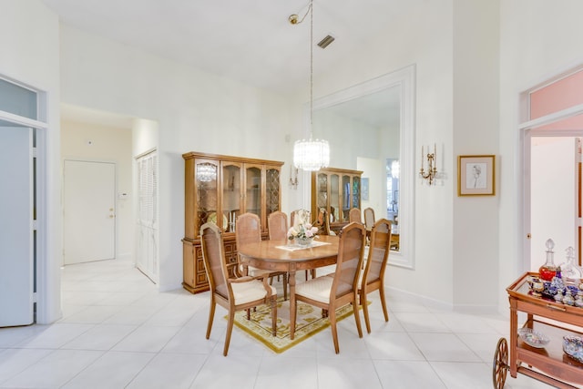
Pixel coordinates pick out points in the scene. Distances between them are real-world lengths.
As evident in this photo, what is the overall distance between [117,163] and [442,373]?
623cm

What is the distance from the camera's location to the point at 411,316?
9.33ft

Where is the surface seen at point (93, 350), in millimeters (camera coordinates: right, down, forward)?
(-1644, 1292, 2205)

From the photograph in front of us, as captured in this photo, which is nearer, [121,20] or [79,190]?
[121,20]

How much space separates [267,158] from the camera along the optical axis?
466 cm

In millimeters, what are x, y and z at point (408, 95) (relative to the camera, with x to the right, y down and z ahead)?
(1474, -1251, 3348)

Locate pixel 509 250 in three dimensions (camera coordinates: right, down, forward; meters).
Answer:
(2.30, 0.58, 2.80)

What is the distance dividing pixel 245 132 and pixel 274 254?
256cm

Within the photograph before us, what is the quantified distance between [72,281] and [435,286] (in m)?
5.10

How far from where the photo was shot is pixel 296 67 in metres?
4.25

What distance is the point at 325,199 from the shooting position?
471 centimetres

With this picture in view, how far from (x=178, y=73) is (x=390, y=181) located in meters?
3.37

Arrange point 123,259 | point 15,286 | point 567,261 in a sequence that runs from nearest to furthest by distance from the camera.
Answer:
point 567,261
point 15,286
point 123,259

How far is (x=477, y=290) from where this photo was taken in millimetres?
2943

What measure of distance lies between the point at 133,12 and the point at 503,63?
4.01 meters

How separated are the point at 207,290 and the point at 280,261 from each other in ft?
5.86

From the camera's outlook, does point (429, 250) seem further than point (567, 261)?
Yes

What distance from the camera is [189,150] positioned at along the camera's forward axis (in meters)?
3.82

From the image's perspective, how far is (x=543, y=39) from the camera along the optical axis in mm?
2412

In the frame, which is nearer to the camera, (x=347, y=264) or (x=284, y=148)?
(x=347, y=264)

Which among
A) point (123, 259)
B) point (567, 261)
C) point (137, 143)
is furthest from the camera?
point (123, 259)

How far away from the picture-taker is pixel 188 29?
3.19m

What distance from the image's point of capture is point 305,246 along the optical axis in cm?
288
